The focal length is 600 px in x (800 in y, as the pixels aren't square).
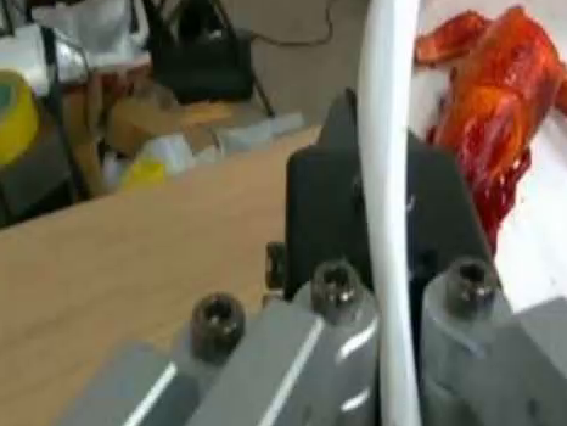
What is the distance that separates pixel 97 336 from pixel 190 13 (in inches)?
71.18

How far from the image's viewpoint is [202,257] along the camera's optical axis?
1.886 ft

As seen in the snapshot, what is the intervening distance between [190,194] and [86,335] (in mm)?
156

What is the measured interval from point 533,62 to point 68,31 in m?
1.806

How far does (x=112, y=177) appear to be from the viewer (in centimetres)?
171.9

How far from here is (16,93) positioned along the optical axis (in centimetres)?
86.6

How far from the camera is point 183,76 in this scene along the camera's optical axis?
206.3 centimetres

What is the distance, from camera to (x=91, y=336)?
0.526 m

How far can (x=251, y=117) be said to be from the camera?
2.092m

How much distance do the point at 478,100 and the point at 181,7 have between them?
2.130m

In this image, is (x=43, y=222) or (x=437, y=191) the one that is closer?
(x=437, y=191)

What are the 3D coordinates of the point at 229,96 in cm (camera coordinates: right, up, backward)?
(-19.2, 31.9, -212.1)

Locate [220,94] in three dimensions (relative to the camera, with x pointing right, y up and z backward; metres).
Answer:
(-0.221, 0.324, -2.110)

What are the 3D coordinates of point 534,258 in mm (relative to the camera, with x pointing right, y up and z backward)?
(86, -11, -198)

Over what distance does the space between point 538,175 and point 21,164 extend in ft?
2.621

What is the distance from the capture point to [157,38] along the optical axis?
2163 millimetres

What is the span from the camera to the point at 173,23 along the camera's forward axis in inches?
89.70

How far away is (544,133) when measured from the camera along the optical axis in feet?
0.678

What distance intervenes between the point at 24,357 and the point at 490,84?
0.455 meters
